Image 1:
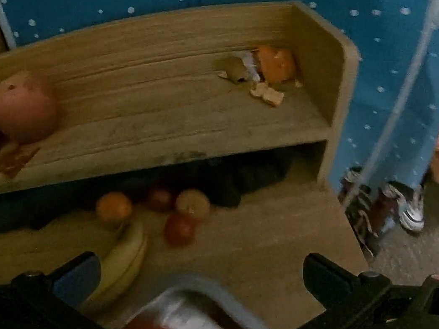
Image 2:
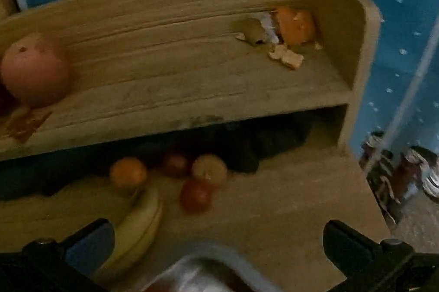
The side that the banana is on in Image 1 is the left.
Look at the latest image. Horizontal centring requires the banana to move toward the right.
